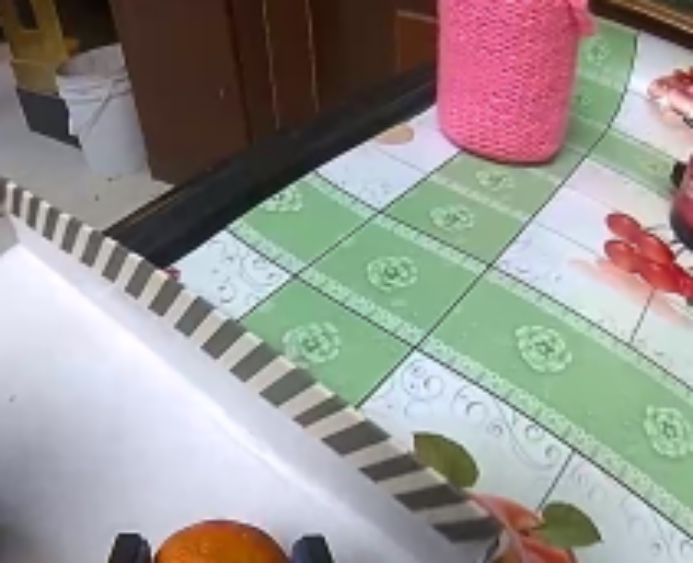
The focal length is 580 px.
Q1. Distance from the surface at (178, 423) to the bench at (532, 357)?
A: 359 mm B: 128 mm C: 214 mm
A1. B: 128 mm

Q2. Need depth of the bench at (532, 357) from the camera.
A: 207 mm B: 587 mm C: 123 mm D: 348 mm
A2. A: 207 mm

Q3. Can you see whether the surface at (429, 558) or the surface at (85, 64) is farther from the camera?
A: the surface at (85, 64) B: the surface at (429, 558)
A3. A: the surface at (85, 64)

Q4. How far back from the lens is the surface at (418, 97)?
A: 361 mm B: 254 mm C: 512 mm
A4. A: 361 mm

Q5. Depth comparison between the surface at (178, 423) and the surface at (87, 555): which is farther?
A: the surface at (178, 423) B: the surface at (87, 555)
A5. A: the surface at (178, 423)

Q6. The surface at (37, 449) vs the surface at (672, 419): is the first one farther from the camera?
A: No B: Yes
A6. A: No

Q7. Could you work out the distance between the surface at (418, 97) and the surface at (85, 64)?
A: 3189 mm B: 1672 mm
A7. B: 1672 mm

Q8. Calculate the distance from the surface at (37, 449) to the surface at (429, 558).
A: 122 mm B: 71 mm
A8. A: 122 mm

